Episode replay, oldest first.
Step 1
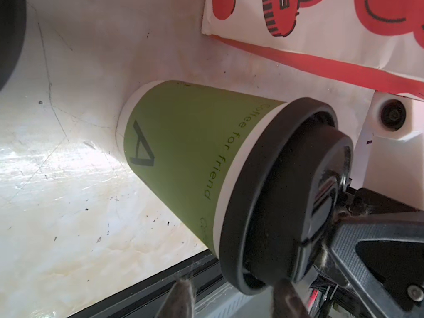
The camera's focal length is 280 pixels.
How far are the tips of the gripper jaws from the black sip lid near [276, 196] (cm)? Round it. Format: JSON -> {"value_cm": 4}
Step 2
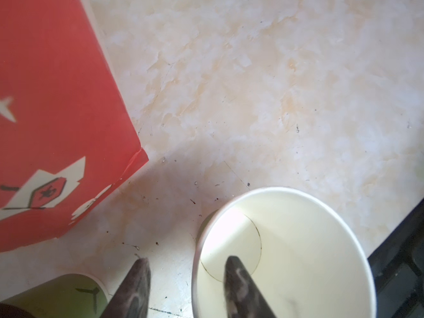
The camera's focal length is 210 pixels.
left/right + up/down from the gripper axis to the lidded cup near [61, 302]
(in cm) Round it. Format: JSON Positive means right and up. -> {"right_cm": -7, "up_cm": -5}
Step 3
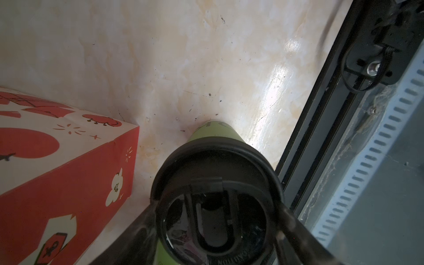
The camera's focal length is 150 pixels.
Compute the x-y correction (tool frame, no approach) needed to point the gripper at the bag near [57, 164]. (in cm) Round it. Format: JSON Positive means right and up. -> {"right_cm": -10, "up_cm": 2}
